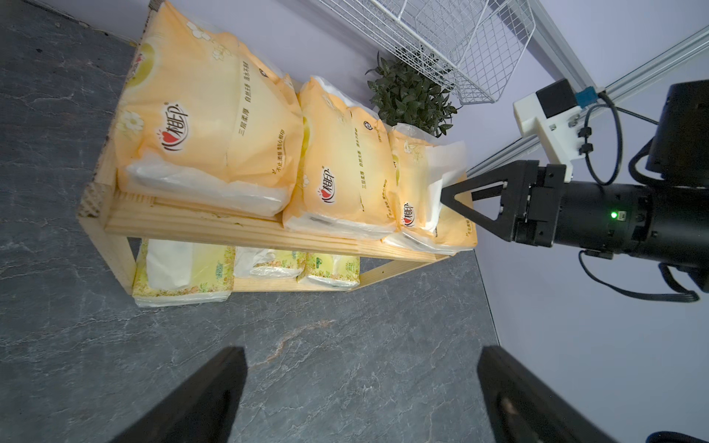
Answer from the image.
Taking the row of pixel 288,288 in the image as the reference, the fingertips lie below it.
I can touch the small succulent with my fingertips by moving 9.4 centimeters to the right, 6.5 centimeters up and 42.0 centimeters forward.
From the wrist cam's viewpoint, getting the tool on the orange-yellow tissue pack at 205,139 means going up.
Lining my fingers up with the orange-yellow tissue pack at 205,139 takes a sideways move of 9.2 centimeters to the left.
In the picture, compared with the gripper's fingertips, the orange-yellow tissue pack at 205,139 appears higher.
